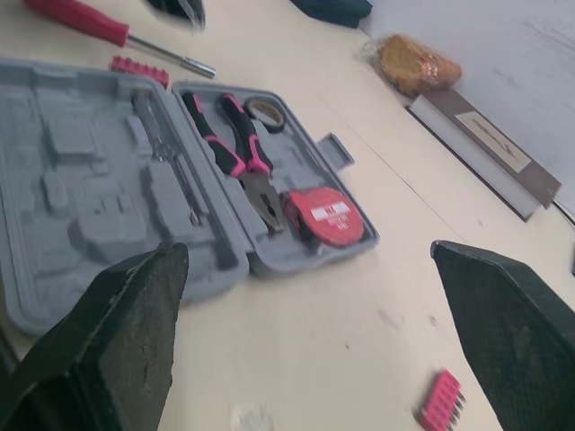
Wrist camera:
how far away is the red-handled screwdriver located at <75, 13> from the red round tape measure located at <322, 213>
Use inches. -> Around 11.1 inches.
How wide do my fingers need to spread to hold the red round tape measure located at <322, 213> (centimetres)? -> 6.1 centimetres
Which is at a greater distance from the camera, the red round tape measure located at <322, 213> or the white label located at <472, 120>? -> The more distant is the white label.
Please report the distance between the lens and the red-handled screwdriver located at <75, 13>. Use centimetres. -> Depth: 30.8 centimetres.
